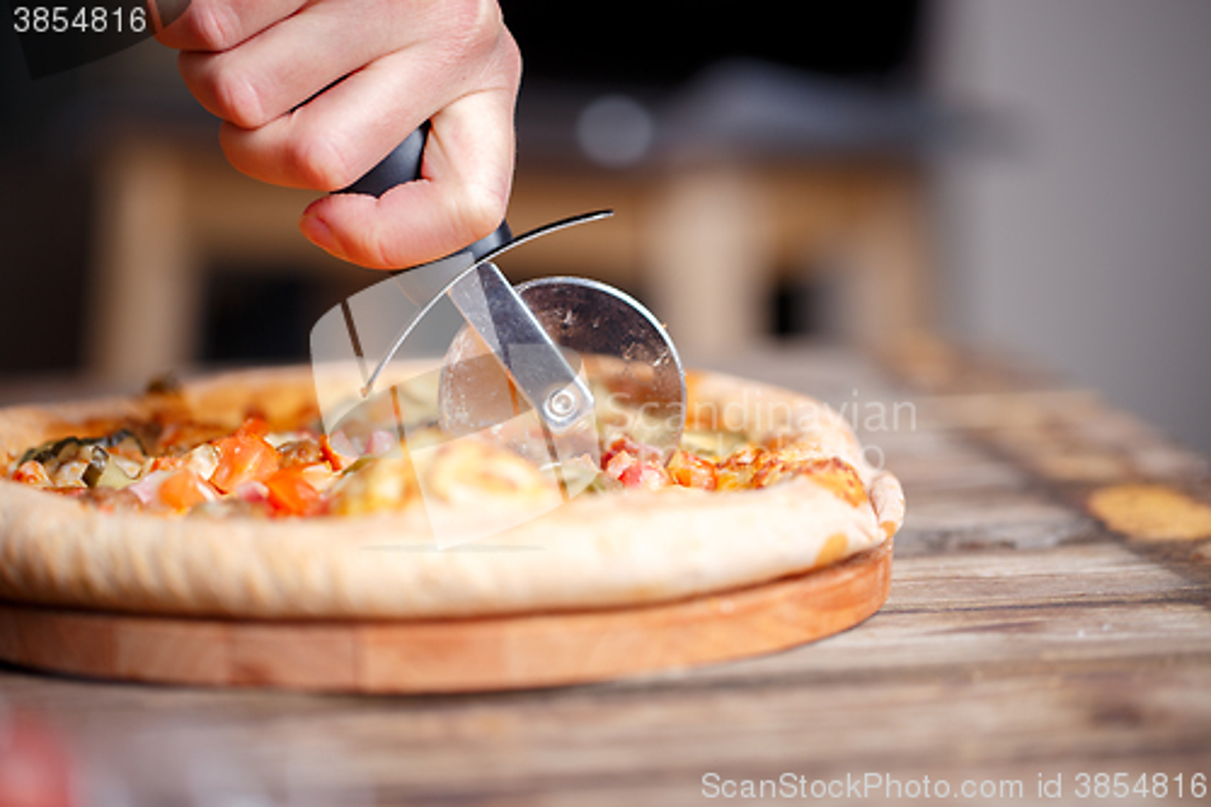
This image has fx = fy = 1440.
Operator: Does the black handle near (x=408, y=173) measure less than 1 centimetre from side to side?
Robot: No
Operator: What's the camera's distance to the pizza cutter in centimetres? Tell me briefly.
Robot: Roughly 39.1 centimetres from the viewpoint.
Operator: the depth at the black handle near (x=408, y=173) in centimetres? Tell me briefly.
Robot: That's 38.1 centimetres.
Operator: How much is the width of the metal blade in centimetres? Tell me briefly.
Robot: Probably around 6.7 centimetres.
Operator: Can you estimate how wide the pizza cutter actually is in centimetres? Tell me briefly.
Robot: Around 6.4 centimetres across.
